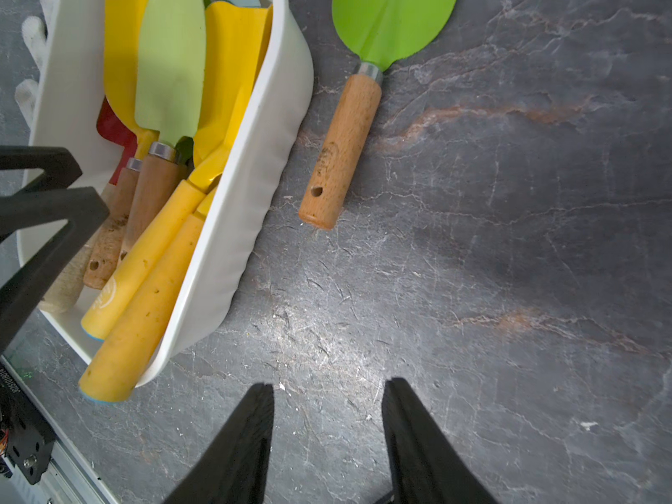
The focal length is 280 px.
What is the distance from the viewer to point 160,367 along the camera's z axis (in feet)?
0.522

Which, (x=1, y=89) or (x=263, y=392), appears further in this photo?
(x=1, y=89)

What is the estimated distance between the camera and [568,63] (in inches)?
5.47

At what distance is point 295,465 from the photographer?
0.208 metres

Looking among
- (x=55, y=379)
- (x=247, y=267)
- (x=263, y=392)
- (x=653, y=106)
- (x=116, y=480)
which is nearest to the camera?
(x=263, y=392)

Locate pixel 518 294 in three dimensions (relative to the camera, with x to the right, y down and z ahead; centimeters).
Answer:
(9.7, 2.1, 15.4)

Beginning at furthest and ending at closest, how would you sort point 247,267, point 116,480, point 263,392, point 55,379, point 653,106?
1. point 55,379
2. point 116,480
3. point 247,267
4. point 653,106
5. point 263,392

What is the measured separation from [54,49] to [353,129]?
0.205 m

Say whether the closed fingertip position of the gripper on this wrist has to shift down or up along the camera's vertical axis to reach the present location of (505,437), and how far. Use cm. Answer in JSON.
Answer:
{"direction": "down", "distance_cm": 4.7}

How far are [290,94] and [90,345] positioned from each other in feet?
0.656

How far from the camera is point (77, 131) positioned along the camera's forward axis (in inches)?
8.06

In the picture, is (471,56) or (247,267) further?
(247,267)

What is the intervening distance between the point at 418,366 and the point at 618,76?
0.550ft

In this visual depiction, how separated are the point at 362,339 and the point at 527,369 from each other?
90 mm

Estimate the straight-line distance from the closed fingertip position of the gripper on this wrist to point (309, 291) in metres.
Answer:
0.103

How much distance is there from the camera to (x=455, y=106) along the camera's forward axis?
0.157 meters

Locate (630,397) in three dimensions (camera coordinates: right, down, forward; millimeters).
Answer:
(141, 65, 141)

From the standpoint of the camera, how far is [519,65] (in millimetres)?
146

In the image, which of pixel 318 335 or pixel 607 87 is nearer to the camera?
pixel 607 87

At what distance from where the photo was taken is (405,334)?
0.175 meters

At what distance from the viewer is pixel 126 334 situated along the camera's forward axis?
0.500 feet

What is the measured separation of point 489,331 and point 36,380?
48.1 cm

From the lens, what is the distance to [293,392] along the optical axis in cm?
20.5

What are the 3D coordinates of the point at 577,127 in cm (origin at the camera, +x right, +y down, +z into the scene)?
(11.8, -5.7, 14.0)

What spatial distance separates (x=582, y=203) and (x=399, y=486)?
0.478 ft

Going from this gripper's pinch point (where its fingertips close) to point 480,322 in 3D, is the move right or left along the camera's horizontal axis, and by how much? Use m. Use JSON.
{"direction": "right", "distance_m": 0.082}

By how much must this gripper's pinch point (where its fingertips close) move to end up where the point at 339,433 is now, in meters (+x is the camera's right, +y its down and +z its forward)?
(0.005, 0.067, 0.098)
